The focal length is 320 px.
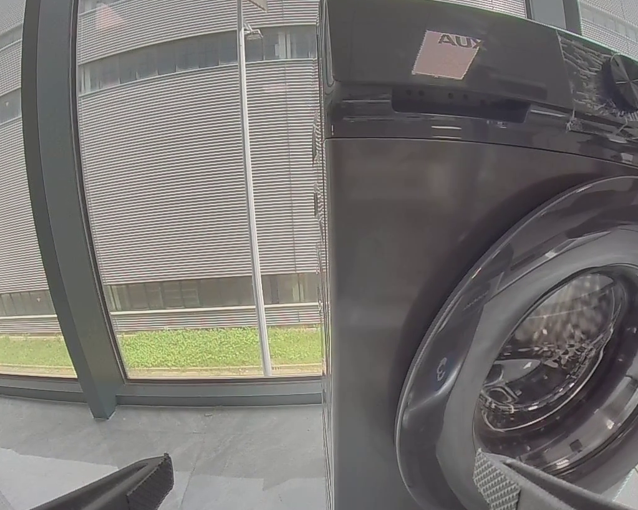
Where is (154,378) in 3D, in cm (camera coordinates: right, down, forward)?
(-59.2, 43.3, 102.8)

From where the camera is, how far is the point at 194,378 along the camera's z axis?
103.1 cm

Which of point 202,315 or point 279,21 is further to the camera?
point 202,315

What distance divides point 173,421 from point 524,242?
1.060 m

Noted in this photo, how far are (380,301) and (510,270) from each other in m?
0.112

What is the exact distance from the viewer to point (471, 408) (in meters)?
0.279

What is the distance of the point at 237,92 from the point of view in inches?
33.34

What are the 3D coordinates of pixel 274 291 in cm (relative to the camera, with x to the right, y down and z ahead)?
(-13.5, 11.0, 97.6)

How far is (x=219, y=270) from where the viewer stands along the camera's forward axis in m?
0.956

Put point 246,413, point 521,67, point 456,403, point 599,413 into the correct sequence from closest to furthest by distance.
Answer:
point 521,67 → point 456,403 → point 599,413 → point 246,413

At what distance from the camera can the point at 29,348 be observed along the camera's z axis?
3.212 feet

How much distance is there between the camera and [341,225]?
25.9cm

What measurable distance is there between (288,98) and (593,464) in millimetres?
1046

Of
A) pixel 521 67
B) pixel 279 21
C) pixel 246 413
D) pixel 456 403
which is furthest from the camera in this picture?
pixel 246 413

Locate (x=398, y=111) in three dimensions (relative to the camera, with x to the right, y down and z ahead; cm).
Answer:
(6.1, -11.2, 23.9)

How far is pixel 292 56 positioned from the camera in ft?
2.715

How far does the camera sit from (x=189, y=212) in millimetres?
914

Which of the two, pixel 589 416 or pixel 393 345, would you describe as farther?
pixel 589 416

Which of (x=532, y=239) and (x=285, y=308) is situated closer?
(x=532, y=239)

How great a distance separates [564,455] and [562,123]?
44.1cm

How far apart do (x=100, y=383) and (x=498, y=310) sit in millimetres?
1127

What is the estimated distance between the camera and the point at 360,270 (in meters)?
0.267

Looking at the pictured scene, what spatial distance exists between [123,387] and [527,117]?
128.7 centimetres
